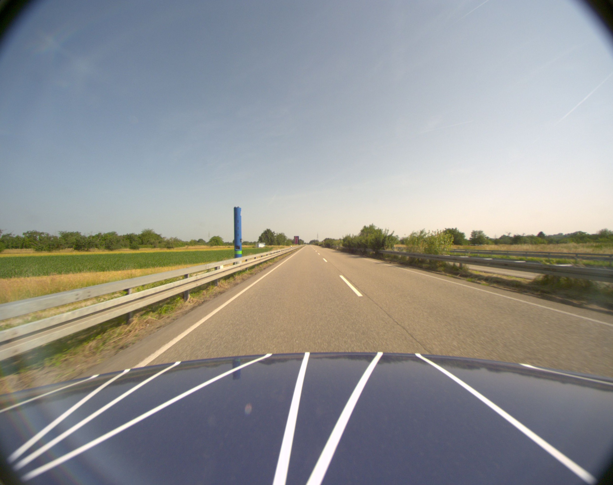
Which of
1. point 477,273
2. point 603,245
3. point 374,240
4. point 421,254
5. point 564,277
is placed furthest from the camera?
point 603,245

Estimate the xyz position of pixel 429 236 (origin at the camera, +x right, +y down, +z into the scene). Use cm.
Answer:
(710, -47, 1256)

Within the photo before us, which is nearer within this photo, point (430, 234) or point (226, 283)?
point (226, 283)

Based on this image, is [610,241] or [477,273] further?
[610,241]

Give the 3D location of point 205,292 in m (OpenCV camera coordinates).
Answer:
(-3.62, 1.69, 7.64)

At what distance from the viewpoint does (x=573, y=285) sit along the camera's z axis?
591 centimetres

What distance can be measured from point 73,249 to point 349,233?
10203 cm

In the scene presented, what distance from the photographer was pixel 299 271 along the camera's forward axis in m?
13.0

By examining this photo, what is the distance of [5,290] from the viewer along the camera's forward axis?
8883mm

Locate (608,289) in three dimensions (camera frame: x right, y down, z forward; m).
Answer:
(7.26, 1.07, 5.19)

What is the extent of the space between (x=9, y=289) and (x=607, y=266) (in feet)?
115

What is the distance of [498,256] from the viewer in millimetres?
24806

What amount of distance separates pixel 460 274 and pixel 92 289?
1930cm

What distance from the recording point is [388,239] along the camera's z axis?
20608 mm

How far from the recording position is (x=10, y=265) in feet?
96.9

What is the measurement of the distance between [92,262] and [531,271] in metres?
49.3

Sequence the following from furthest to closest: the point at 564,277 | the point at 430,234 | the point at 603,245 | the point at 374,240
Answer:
the point at 603,245
the point at 374,240
the point at 430,234
the point at 564,277

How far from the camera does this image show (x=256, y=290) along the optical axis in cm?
783

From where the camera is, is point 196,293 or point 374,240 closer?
point 196,293

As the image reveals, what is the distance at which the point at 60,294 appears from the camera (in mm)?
10353

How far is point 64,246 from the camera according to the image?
3011 inches

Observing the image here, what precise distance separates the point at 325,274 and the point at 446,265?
6.32m

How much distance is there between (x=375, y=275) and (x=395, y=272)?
1.27 metres
